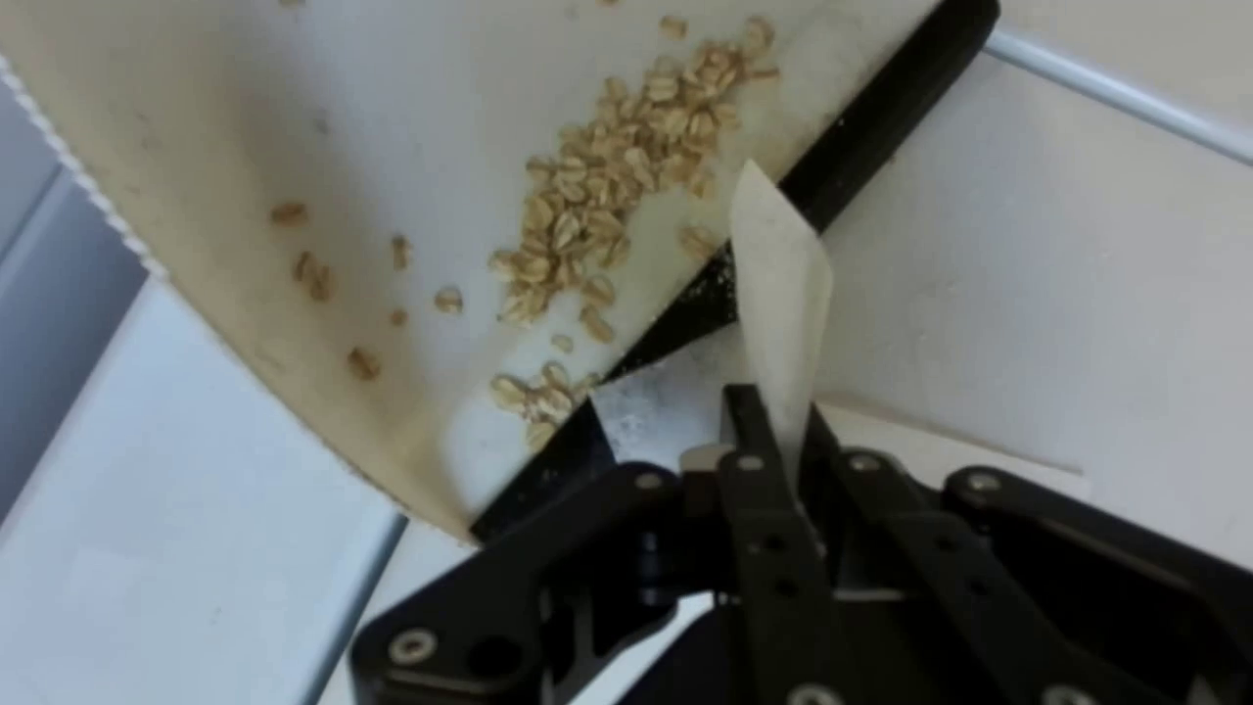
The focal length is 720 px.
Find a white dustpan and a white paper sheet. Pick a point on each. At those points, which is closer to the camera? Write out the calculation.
White dustpan: at (411, 109), depth ≈ 19.0 cm
White paper sheet: at (779, 285), depth ≈ 16.0 cm
Comparison: 16.0 < 19.0
Answer: white paper sheet
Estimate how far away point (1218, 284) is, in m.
0.191
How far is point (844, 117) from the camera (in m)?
0.189
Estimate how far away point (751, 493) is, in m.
0.117
